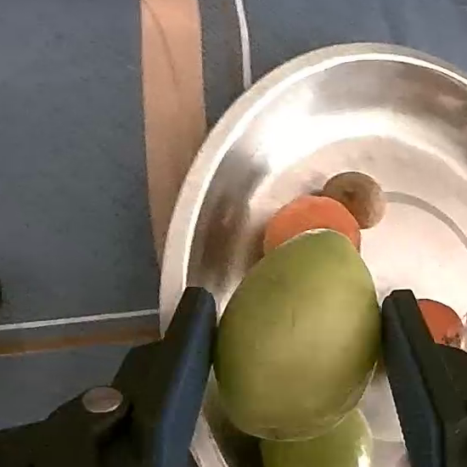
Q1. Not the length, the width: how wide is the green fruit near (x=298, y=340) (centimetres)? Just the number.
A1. 3.4

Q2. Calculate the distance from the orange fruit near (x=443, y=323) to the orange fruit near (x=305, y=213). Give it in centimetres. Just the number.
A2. 7.1

